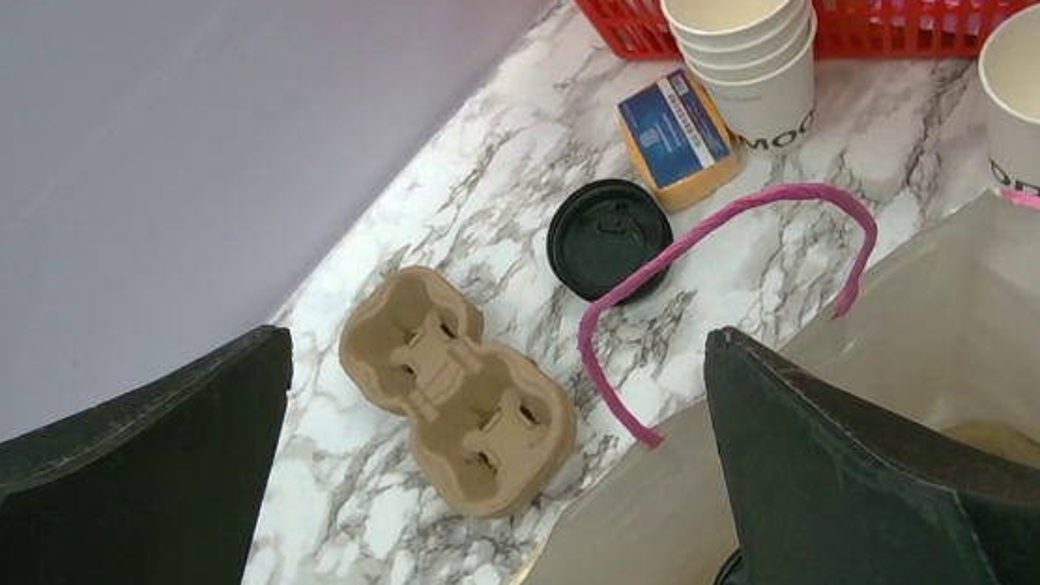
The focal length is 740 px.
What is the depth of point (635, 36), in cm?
63.5
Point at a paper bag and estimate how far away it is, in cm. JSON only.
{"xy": [990, 318], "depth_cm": 29.1}
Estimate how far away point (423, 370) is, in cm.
54.5
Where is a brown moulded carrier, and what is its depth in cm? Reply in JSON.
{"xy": [491, 421], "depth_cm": 54.3}
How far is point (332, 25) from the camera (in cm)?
62.8
